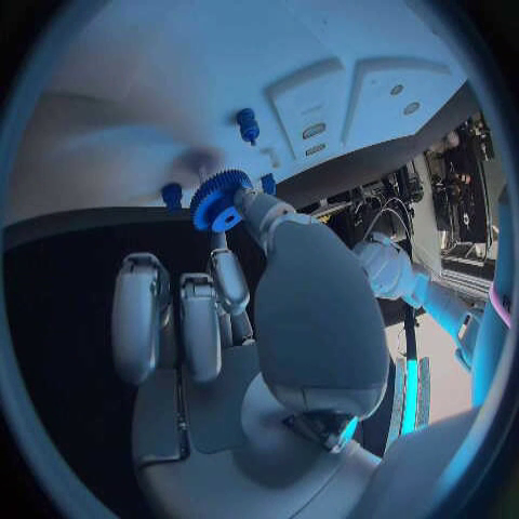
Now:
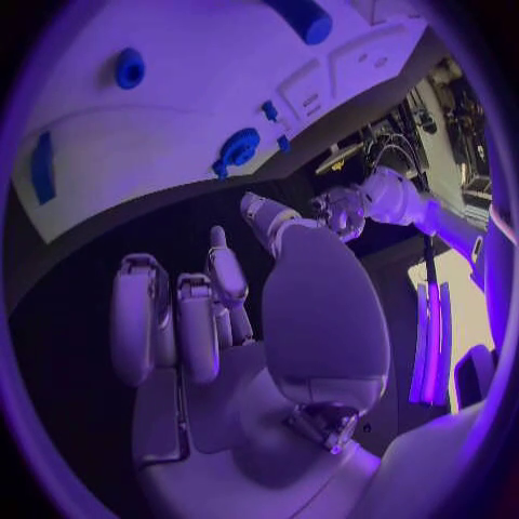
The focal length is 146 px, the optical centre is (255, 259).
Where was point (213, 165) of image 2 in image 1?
[163, 189]
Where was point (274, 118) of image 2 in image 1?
[252, 140]
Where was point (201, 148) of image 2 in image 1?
[137, 162]
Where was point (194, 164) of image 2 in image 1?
[131, 183]
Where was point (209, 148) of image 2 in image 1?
[151, 164]
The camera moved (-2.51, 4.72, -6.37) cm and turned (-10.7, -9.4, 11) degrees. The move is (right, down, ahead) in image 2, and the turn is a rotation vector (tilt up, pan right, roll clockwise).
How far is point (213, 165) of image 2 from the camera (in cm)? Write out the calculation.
Match in image 1: (163, 189)
Lens distortion: too large to triangulate
Depth by eye ~ 20.2 cm
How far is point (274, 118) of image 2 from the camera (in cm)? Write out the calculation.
Match in image 1: (252, 140)
Lens distortion: too large to triangulate
Depth by eye ~ 14.0 cm
